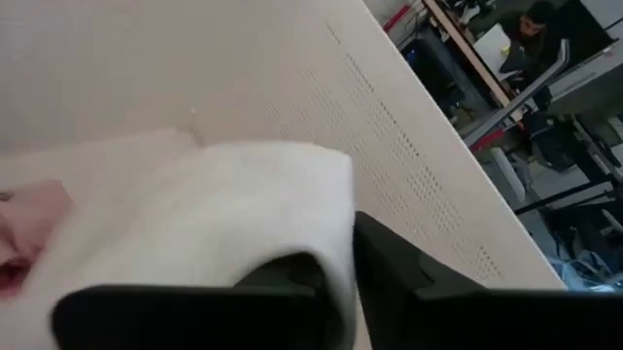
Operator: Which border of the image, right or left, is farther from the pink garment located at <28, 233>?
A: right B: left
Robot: A
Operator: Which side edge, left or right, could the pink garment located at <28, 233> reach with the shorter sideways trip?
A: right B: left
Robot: B
